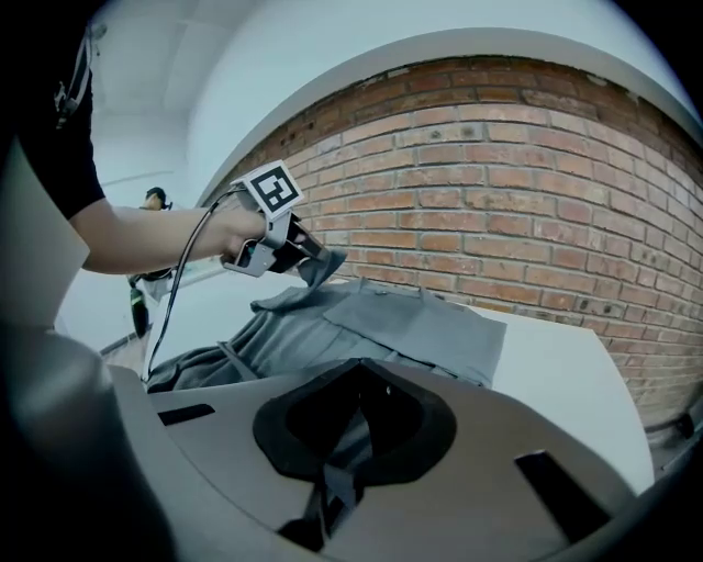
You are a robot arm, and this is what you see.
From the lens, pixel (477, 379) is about 17 centimeters away.
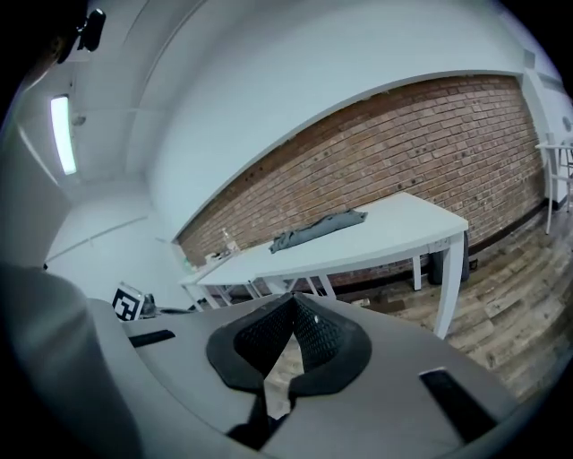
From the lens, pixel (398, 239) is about 33 centimeters away.
